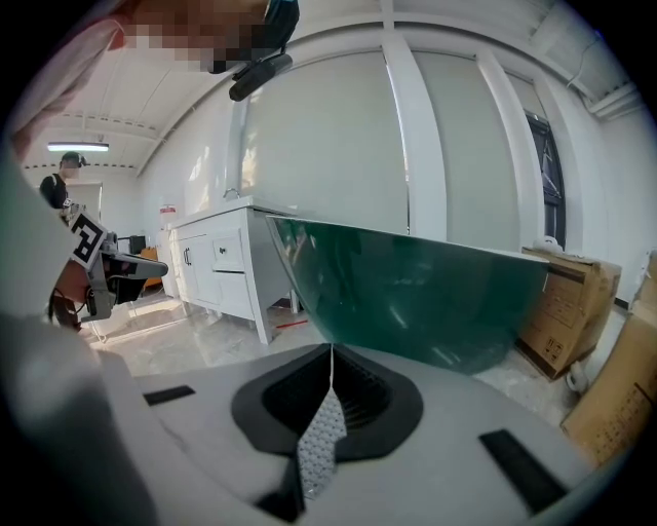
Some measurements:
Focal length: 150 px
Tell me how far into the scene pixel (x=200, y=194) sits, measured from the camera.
Approximately 1.346 metres
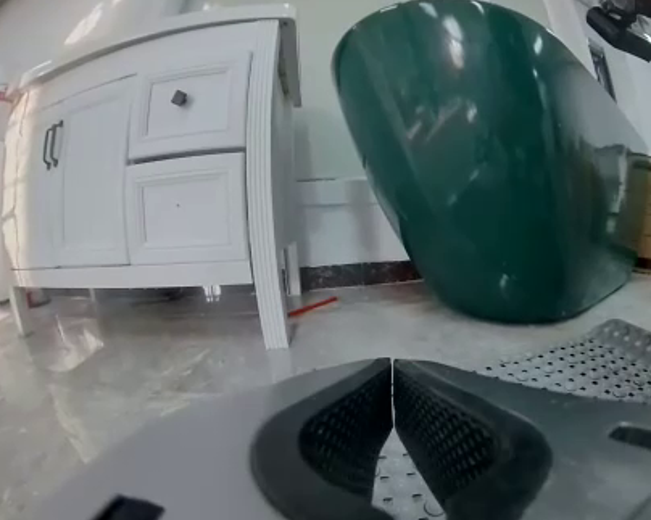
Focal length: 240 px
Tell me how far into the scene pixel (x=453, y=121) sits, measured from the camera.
Approximately 0.348 metres
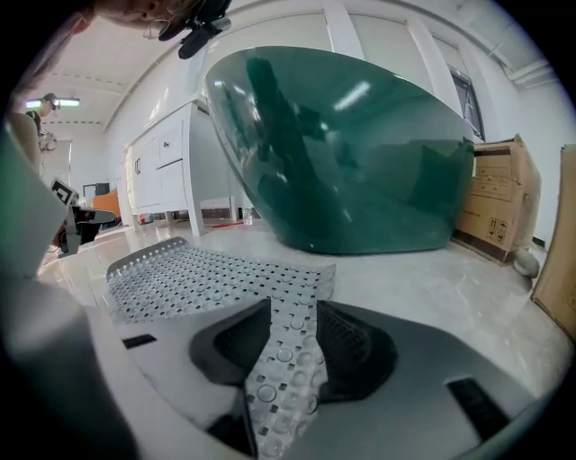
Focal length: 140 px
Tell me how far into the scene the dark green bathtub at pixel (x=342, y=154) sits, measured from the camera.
Approximately 0.281 metres
